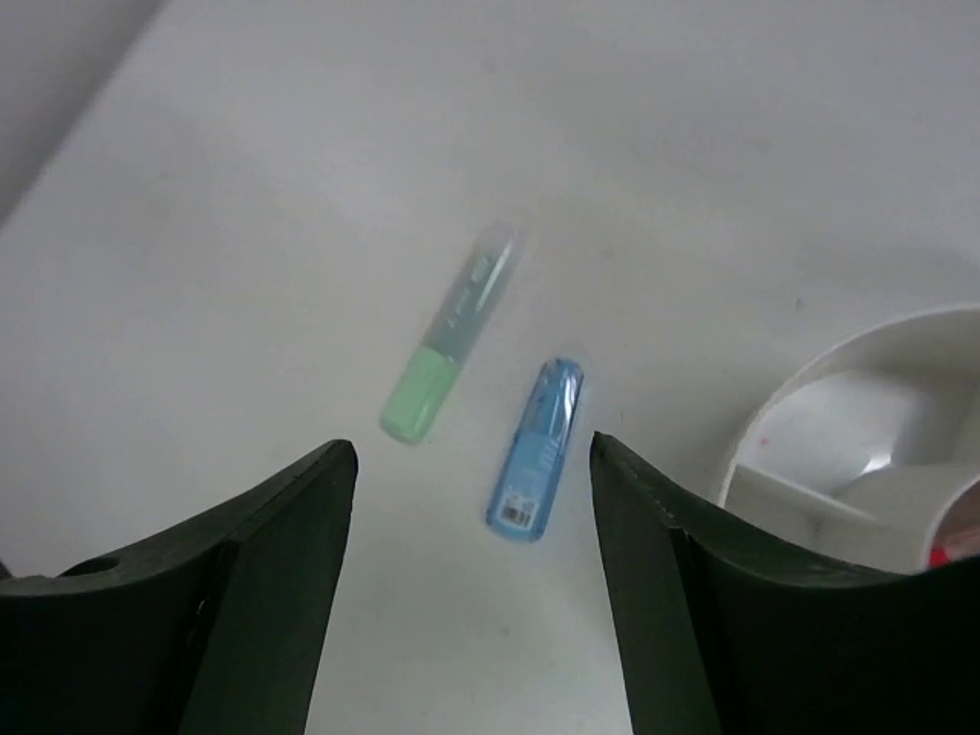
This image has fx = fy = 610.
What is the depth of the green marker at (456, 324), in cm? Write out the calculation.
Real size ~ 12.2 cm
Opposite edges: (395, 438), (511, 226)
Size in the image = sqrt((511 - 395)**2 + (438 - 226)**2) = 242 px
Depth = focal length * real size / size in the image = 610 * 12.2 / 242 = 30.8 cm
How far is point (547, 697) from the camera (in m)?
0.261
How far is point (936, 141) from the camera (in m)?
0.268
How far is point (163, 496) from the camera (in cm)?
33.3
